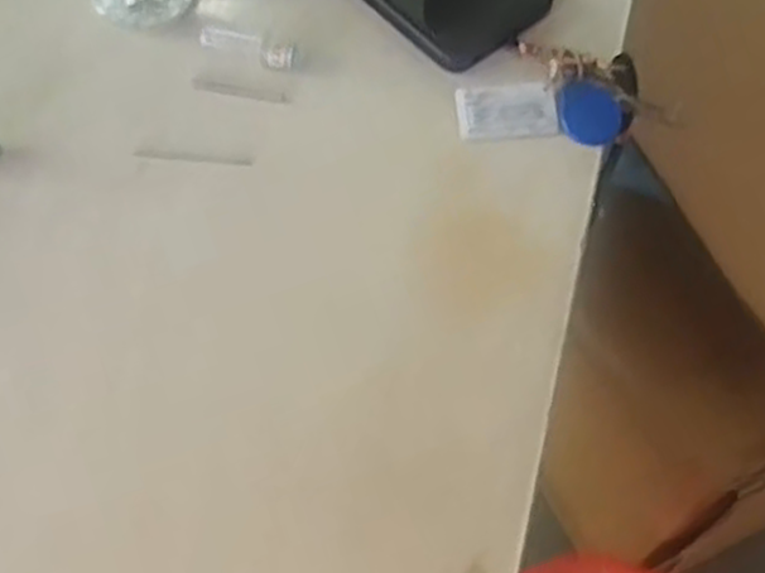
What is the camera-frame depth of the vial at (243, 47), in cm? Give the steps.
Opposite edges: (198, 34), (299, 61)
Actual size parallel to the image plane ~ 5.5 cm
Size in the image = sqrt((299 - 198)**2 + (61 - 34)**2) = 105 px
Focal length ~ 940 px
Distance from the camera = focal length * actual size / size in the image = 940 * 5.5 / 105 = 49.2 cm
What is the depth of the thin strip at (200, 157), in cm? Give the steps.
Opposite edges: (134, 151), (253, 162)
Actual size parallel to the image plane ~ 6.1 cm
Size in the image = sqrt((253 - 134)**2 + (162 - 151)**2) = 120 px
Distance from the camera = focal length * actual size / size in the image = 940 * 6.1 / 120 = 47.8 cm
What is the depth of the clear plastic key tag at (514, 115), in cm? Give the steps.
Opposite edges: (457, 117), (557, 107)
Actual size parallel to the image plane ~ 5.0 cm
Size in the image = sqrt((557 - 457)**2 + (117 - 107)**2) = 100 px
Distance from the camera = focal length * actual size / size in the image = 940 * 5.0 / 100 = 47.0 cm
